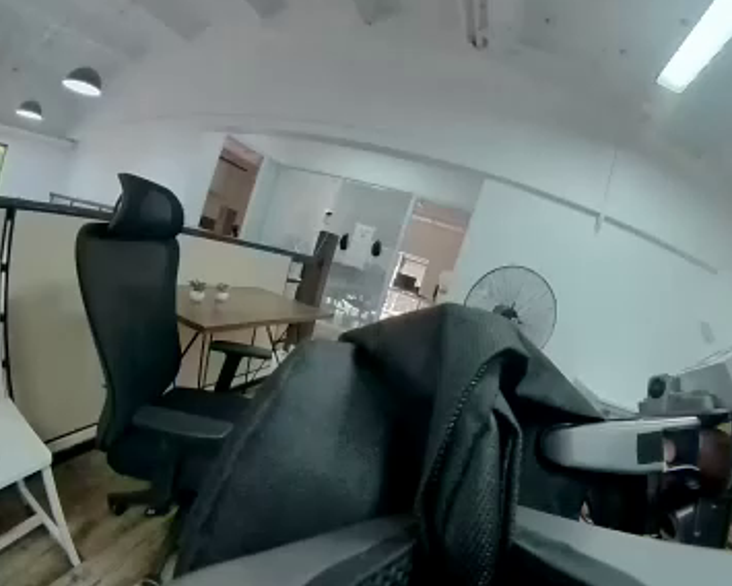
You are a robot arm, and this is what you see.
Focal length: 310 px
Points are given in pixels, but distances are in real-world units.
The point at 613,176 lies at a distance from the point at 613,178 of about 0.7 inches.
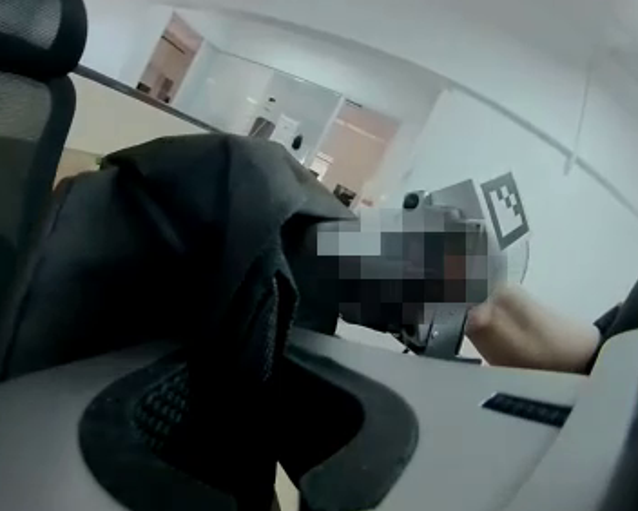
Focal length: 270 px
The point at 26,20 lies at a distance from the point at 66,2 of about 2.6 inches.
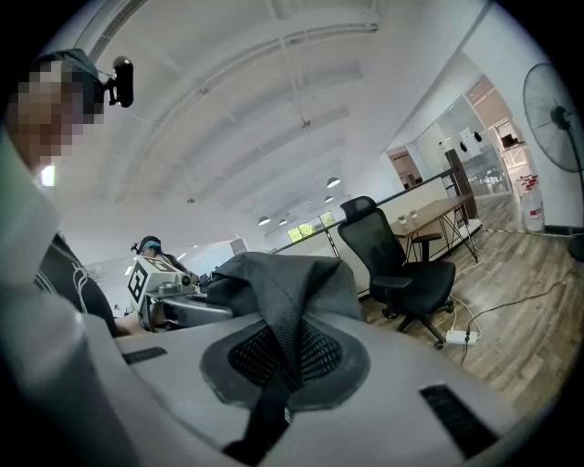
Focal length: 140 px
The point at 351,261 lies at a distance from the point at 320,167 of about 172.3 inches.
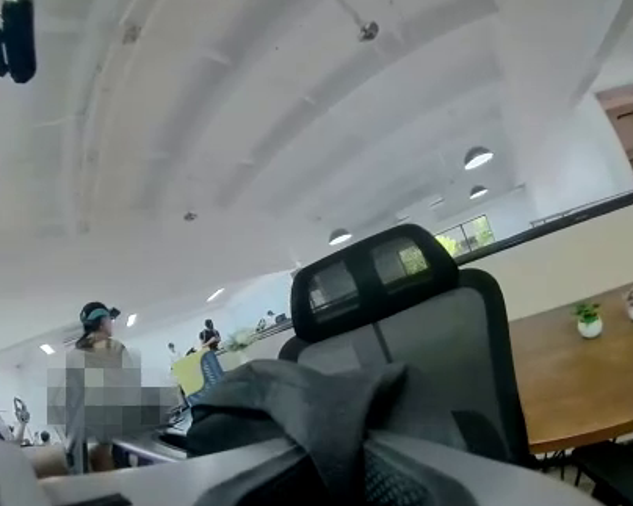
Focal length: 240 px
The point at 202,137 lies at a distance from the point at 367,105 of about 84.8 inches.
